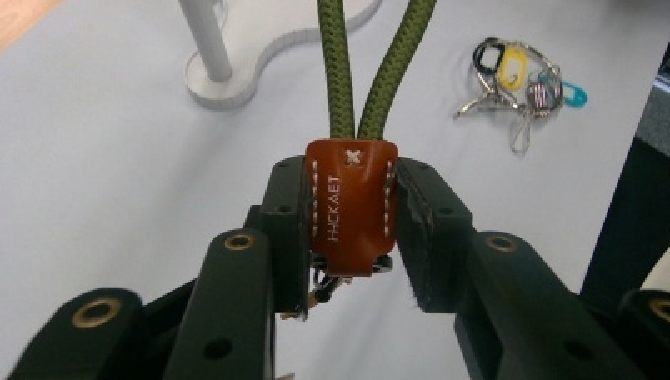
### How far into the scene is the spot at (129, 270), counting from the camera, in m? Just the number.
0.251

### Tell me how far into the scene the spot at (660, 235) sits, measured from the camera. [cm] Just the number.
37.2

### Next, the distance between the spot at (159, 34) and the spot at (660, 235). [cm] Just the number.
52.7

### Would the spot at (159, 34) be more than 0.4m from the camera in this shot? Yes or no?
No.

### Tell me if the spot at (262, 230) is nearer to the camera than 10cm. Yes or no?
Yes.

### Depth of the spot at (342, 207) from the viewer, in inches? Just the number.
3.9

